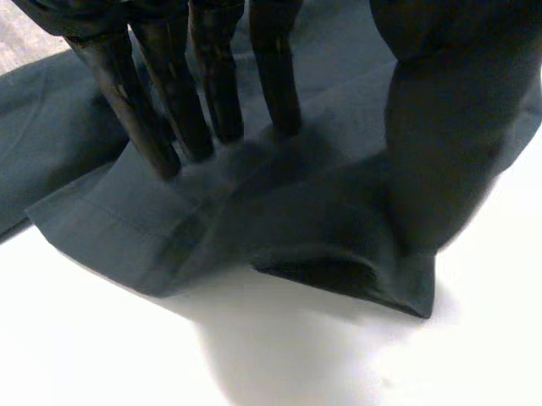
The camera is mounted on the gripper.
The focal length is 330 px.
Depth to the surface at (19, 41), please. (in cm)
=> 59.9
